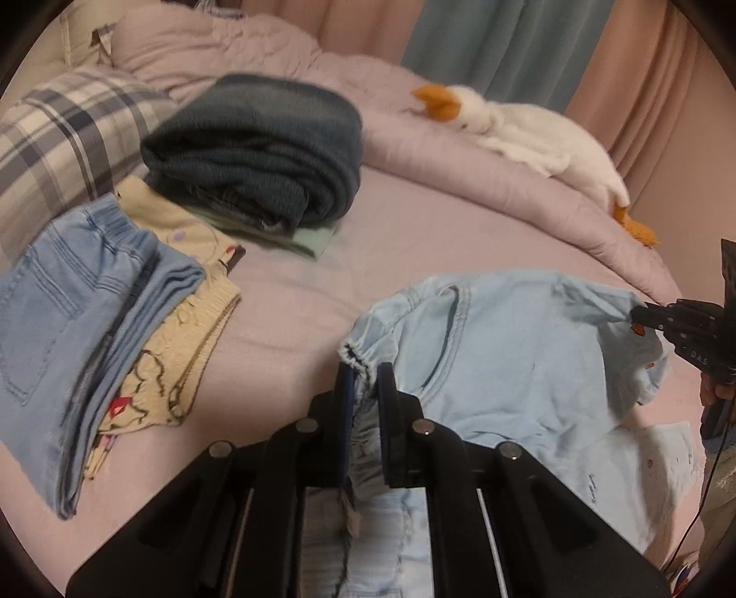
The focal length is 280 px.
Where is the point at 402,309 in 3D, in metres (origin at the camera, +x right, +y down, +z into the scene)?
(0.017, 0.004, 0.139)

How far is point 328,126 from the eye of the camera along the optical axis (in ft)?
0.76

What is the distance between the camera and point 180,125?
0.15 meters

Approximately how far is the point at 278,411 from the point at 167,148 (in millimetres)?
228

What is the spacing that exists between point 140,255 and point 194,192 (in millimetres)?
85

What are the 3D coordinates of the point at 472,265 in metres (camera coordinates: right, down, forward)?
(0.123, -0.041, 0.313)

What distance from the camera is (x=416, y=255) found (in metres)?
0.29

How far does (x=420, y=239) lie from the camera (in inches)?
12.42

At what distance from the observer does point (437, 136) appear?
0.39 metres

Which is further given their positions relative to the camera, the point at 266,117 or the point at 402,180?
the point at 402,180

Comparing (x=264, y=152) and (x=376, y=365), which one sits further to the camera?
(x=264, y=152)

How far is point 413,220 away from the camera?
0.34m

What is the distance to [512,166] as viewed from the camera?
0.42 metres

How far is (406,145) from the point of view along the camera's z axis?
363 mm

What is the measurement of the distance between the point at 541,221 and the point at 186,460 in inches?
22.55

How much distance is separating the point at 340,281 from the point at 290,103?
19.0 centimetres

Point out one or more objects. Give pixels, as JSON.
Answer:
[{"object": "light blue pants", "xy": [506, 350]}]

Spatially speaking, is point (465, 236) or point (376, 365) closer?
point (376, 365)
